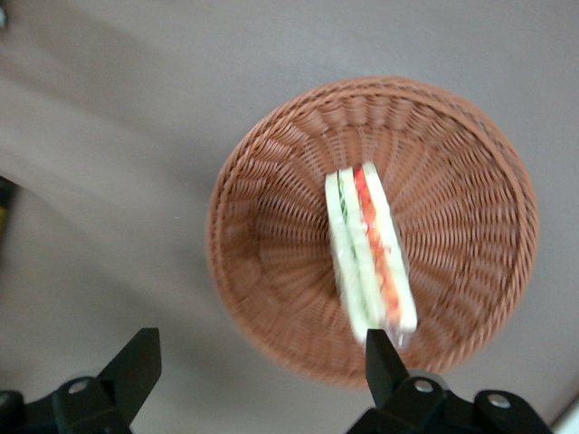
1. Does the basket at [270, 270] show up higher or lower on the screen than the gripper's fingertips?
Higher.
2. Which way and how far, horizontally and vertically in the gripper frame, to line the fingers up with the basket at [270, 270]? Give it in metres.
0.009 metres left, 0.034 metres down.
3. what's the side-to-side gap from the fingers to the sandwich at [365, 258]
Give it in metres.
0.071 metres right.
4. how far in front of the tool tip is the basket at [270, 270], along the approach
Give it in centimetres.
Approx. 20.4 centimetres.
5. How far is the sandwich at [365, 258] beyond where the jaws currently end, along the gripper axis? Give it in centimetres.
Approx. 11.4 centimetres.
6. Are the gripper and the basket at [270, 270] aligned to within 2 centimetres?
No.
